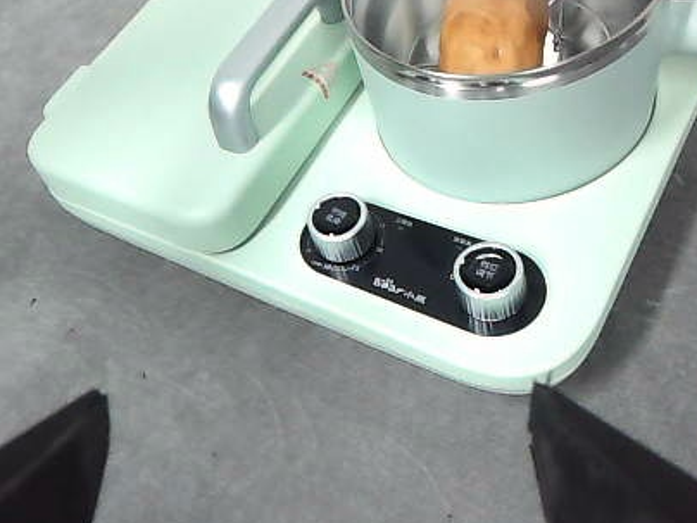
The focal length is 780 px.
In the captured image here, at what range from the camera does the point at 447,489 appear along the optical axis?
393 millimetres

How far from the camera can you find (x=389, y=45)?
418mm

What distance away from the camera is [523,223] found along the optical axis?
0.402 metres

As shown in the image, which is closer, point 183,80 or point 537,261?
point 537,261

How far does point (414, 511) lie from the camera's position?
0.390 m

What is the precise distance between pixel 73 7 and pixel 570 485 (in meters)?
0.719

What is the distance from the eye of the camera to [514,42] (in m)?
0.375

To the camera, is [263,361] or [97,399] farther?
[263,361]

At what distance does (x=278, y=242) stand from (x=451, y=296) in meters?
0.104

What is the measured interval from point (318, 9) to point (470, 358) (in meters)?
0.219

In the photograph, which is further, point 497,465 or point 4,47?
point 4,47

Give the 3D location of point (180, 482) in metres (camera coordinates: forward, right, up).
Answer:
(0.426, -0.092, -0.120)

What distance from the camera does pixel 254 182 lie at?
16.72 inches

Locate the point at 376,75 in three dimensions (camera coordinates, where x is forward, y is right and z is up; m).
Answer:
(0.380, 0.014, 0.092)

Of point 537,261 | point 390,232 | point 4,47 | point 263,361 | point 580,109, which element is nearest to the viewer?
point 580,109

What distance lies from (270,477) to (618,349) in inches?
7.63

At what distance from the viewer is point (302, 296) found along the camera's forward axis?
0.410 meters

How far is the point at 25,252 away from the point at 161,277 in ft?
0.383

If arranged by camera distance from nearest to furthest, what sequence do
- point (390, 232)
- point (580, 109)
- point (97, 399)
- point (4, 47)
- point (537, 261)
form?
point (97, 399) → point (580, 109) → point (537, 261) → point (390, 232) → point (4, 47)

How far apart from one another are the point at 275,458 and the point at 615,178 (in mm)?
231

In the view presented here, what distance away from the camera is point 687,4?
0.371m

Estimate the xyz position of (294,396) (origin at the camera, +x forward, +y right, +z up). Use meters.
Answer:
(0.439, -0.031, -0.075)

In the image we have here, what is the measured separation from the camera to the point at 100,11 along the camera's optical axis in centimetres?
69.8
